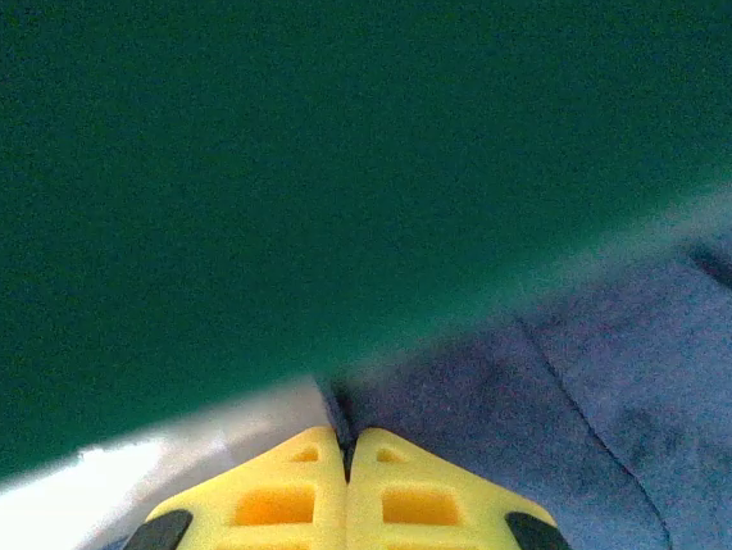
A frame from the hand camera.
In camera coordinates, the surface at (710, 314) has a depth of 14.6 cm.
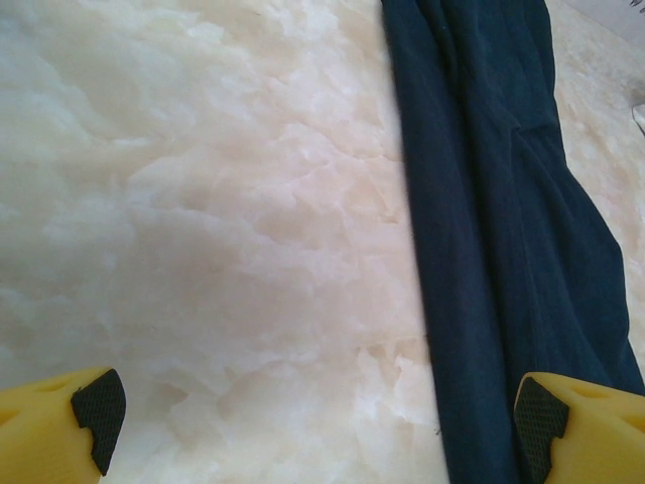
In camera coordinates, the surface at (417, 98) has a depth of 27.2 cm.
